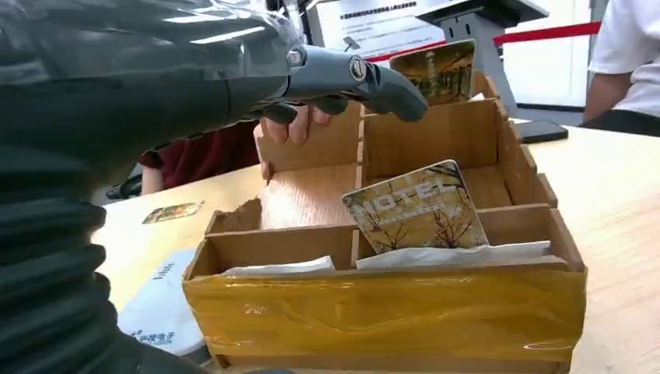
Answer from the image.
Operator: How far back from the lens is the point at <141, 329>?
Robot: Approx. 208 millimetres.
Operator: Say the depth of the point at <278, 255>.
Robot: Approx. 192 millimetres.
Operator: How far does the point at <204, 256> lie from the point of view of this shot?
Robot: Approx. 189 millimetres.
Operator: What depth would a depth sensor at the camera report for the point at <427, 58>?
Robot: Approx. 219 millimetres.
Operator: What's the distance between the point at <204, 256> and the point at <427, 58>?
Robot: Approx. 185 millimetres.
